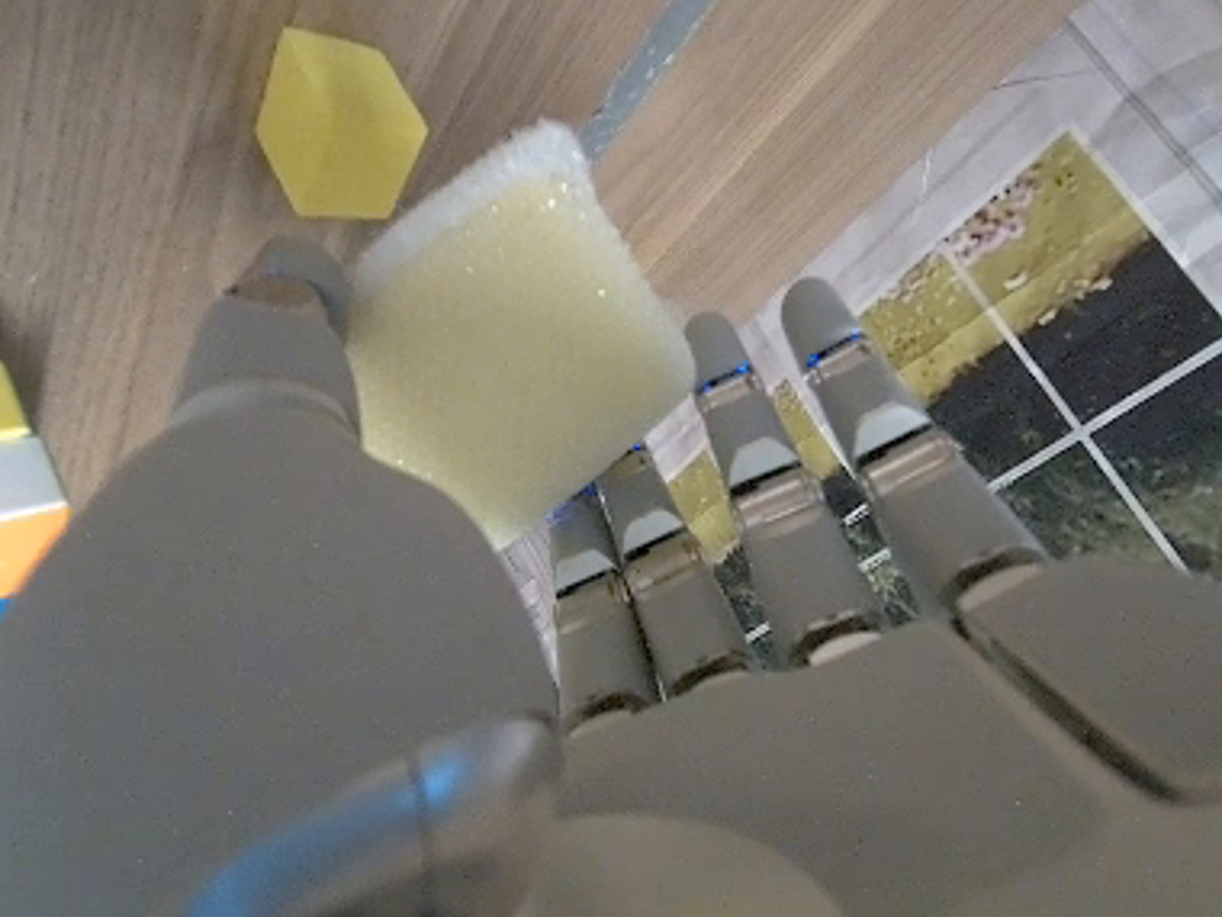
- How wide is the cube located at x=339, y=127, for grasping purposes? No need to be exact.
- 0.04 meters.
- Find the depth of the cube located at x=339, y=127. No need to be exact.
- 0.15 meters.
